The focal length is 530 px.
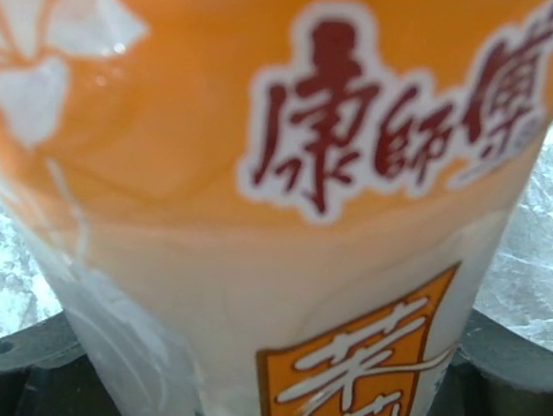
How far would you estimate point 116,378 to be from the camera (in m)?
0.078

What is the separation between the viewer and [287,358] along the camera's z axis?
6.0 centimetres

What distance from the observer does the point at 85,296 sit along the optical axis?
63mm

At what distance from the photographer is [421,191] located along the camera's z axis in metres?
0.050

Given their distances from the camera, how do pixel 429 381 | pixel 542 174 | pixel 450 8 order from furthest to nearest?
pixel 542 174
pixel 429 381
pixel 450 8

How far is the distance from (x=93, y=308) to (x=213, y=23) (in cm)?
4.0

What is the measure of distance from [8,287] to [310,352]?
0.239 meters

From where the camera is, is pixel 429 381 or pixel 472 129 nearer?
pixel 472 129

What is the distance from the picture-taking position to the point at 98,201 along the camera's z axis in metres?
0.050

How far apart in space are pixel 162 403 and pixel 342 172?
1.82 inches

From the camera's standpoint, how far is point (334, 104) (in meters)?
0.043

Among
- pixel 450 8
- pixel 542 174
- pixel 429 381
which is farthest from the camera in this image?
pixel 542 174

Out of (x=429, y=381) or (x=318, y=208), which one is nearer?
(x=318, y=208)

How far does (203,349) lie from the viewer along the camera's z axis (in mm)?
61

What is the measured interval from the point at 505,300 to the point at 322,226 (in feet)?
0.637

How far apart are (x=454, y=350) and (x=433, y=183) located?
38 mm

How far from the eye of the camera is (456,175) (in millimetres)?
51

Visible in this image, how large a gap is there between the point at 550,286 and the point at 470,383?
0.562ft

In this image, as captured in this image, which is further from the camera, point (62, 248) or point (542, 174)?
point (542, 174)

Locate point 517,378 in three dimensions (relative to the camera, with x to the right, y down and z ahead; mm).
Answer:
(29, 21, 62)

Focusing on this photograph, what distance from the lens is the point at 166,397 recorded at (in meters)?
0.073

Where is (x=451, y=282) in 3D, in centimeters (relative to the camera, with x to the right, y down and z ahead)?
(2.1, 0.9, 6.3)

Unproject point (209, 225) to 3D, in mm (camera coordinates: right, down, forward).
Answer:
(-6, 2, 49)
